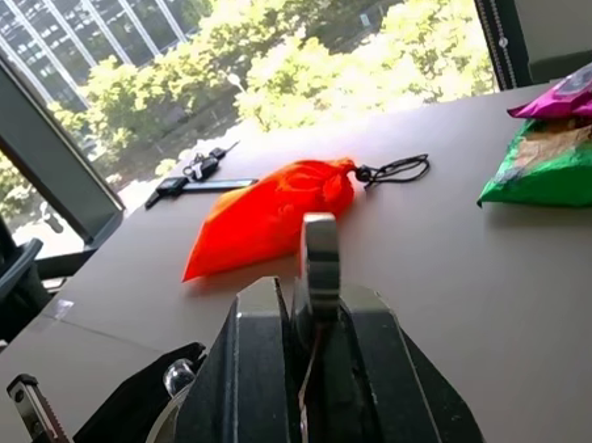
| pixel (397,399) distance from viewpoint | 6.3 centimeters |
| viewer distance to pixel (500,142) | 50.4 centimeters |
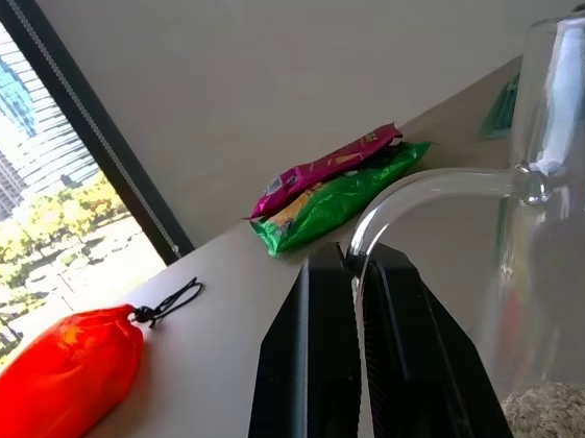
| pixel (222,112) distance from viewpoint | 77.1 centimeters |
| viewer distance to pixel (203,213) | 84.2 centimeters |
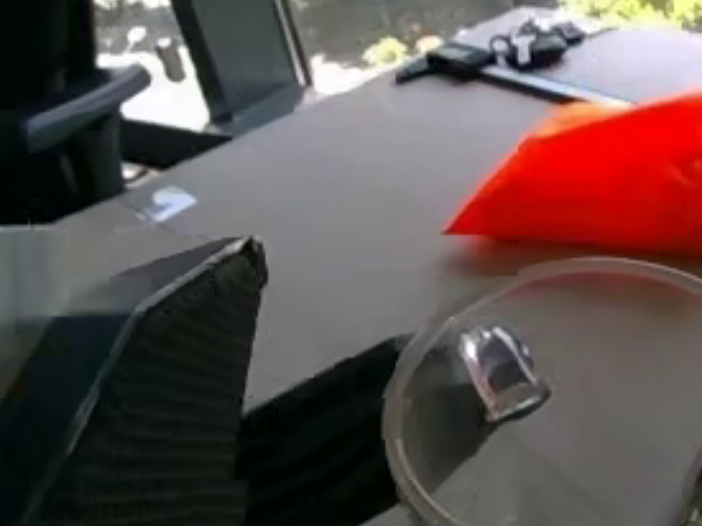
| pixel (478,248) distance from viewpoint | 54.9 centimeters |
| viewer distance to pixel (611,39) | 78.2 centimeters |
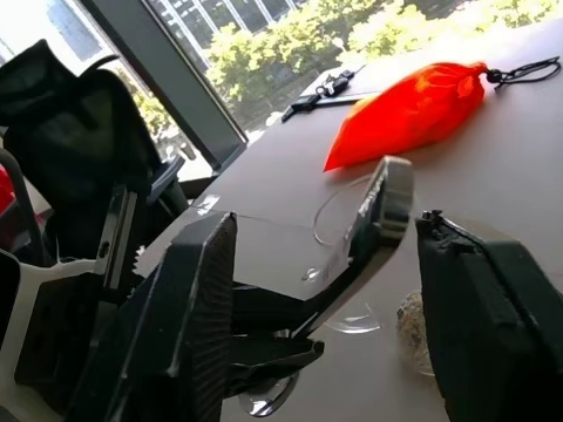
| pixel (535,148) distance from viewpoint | 41.4 centimeters |
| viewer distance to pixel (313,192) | 58.8 centimeters |
